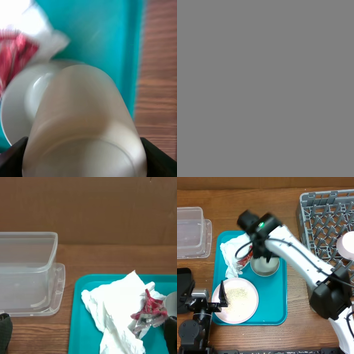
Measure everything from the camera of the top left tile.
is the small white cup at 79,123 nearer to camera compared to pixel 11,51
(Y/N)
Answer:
Y
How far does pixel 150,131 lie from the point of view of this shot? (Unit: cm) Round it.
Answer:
It's about 23 cm away.
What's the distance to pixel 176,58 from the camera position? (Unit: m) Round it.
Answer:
The camera is 0.21 m from pixel 176,58.
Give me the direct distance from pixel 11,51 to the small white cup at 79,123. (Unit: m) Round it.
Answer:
Roughly 0.14 m.
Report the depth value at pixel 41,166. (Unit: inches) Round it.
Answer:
Its depth is about 3 in.
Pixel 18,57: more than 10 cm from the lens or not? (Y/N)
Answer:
Y
